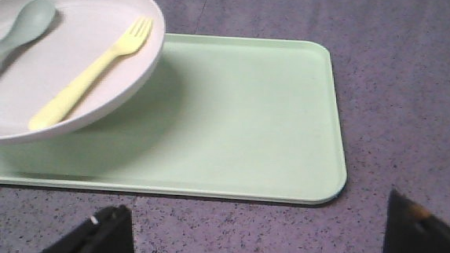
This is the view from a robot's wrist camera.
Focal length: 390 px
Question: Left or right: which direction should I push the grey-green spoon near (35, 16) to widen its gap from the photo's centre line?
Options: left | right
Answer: left

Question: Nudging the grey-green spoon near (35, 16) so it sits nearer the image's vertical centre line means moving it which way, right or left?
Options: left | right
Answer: right

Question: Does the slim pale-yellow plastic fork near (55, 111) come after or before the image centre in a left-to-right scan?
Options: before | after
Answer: before

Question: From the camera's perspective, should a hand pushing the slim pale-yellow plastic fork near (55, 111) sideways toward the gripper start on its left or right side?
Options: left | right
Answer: left

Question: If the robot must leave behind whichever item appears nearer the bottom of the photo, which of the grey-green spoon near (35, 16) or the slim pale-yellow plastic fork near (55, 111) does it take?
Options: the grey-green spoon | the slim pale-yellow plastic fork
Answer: the grey-green spoon

